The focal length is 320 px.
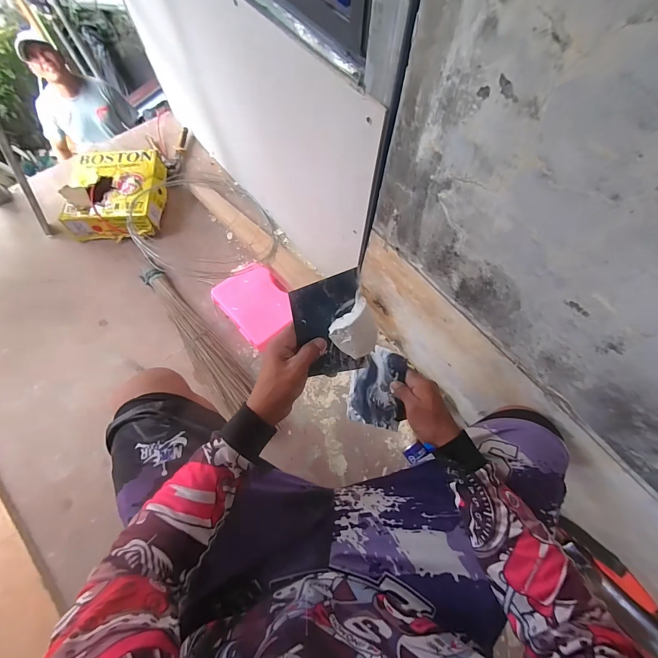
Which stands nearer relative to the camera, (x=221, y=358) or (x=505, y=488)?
(x=505, y=488)

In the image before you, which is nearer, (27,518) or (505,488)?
(505,488)

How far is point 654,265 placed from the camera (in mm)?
279

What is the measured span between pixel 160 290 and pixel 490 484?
0.866m

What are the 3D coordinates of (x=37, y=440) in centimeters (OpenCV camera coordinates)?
(-68.2, 26.0, 75.3)

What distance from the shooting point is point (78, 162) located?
0.984m

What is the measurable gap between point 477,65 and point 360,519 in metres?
0.533

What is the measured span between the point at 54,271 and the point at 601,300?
1.243 meters

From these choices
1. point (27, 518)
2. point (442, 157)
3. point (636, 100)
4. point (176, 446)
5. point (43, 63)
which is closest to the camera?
point (636, 100)

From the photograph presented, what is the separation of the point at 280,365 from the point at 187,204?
0.851m

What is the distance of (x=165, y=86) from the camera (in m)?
1.041

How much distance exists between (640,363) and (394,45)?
43.1 cm

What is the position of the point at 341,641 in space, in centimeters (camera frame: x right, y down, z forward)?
(1.2, 28.2, 29.0)

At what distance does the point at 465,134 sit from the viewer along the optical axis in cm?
33.9

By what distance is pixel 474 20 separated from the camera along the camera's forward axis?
27.2cm

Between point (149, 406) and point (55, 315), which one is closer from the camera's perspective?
point (149, 406)

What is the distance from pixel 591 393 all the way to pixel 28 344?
1.217 m

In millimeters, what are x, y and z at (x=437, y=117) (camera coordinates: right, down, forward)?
(119, -232, 353)

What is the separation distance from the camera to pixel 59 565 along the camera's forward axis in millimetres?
671

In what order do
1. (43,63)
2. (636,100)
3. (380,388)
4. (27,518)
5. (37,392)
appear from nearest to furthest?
(636,100) → (380,388) → (27,518) → (37,392) → (43,63)

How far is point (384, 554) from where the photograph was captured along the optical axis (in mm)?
419

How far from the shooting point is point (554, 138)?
0.911ft

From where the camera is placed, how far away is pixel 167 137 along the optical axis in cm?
112.8
